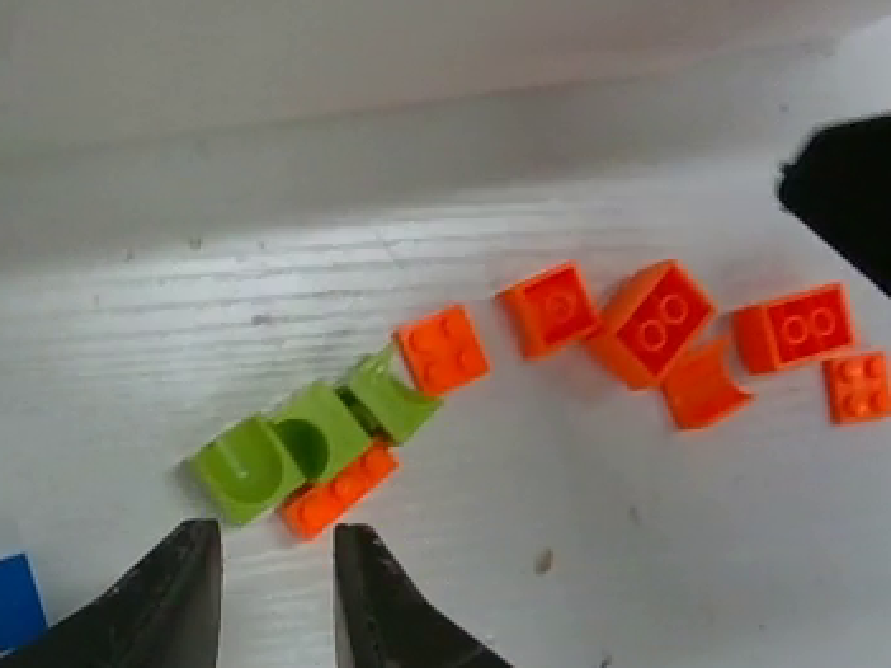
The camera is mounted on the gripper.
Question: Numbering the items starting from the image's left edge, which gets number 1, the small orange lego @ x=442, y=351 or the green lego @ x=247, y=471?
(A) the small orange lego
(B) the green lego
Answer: B

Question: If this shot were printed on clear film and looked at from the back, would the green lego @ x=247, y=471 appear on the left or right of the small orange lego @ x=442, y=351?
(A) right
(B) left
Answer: A

